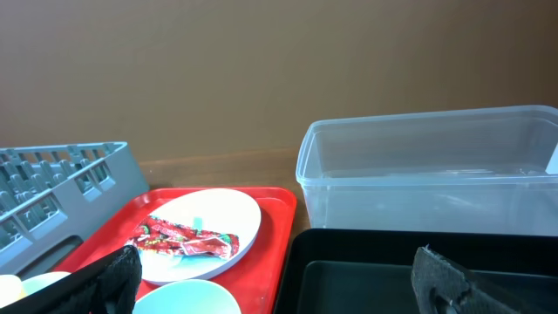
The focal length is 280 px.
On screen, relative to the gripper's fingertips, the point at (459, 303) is lower.
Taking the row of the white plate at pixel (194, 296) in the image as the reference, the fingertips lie above it.
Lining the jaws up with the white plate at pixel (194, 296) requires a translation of 77 millimeters to the left and 157 millimeters down.
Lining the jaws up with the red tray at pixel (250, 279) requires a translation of 30 millimeters to the left and 186 millimeters down.
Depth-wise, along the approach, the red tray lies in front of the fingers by 159 millimeters.
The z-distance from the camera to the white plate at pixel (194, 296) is 263 millimeters.
